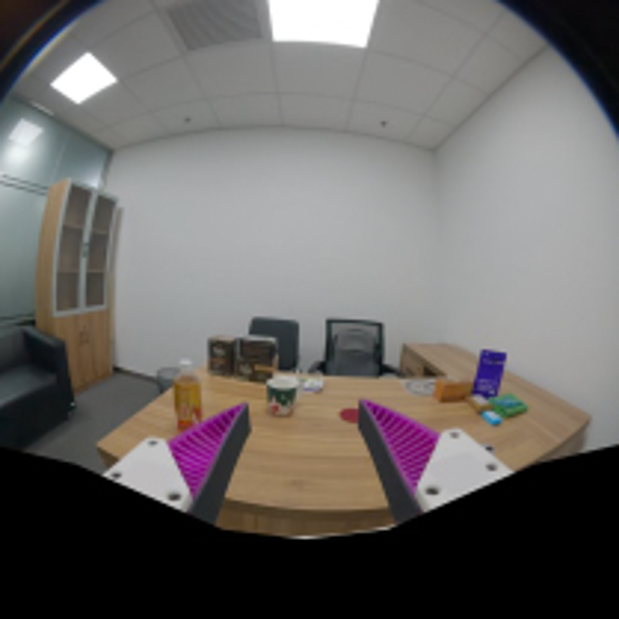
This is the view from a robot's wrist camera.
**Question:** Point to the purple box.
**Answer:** [490, 371]

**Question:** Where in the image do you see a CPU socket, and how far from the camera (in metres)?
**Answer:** can't see any CPU socket

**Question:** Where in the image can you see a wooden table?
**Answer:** [300, 463]

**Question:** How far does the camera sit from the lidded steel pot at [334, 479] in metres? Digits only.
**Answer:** no lidded steel pot in view

